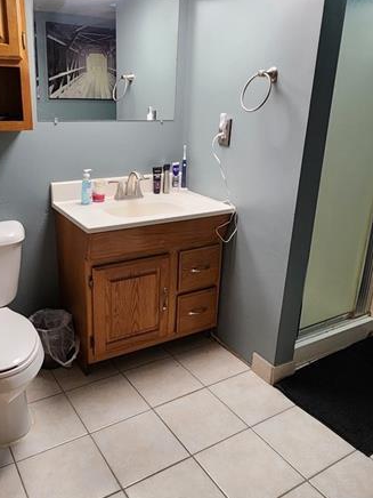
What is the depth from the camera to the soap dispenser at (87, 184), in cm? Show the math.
Edges: (87, 169), (86, 205)
True size parallel to the image plane ≈ 19.3 cm
Size in the image = sqrt((87 - 86)^2 + (205 - 169)^2) = 36 px
Focal length ≈ 420 px
Depth = focal length * true size / size in the image = 420 * 19.3 / 36 = 225.2 cm
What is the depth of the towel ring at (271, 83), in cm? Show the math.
Edges: (271, 67), (246, 113)
True size parallel to the image plane ≈ 23.4 cm
Size in the image = sqrt((271 - 246)^2 + (113 - 67)^2) = 52 px
Depth = focal length * true size / size in the image = 420 * 23.4 / 52 = 189.0 cm
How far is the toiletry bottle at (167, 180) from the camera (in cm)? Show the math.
Edges: (166, 163), (166, 193)
True size parallel to the image plane ≈ 17.7 cm
Size in the image = 193 - 163 = 30 px
Depth = focal length * true size / size in the image = 420 * 17.7 / 30 = 247.8 cm
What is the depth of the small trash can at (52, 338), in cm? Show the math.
Edges: (47, 308), (67, 367)
True size parallel to the image plane ≈ 32.9 cm
Size in the image = sqrt((67 - 47)^2 + (367 - 308)^2) = 62 px
Depth = focal length * true size / size in the image = 420 * 32.9 / 62 = 222.9 cm
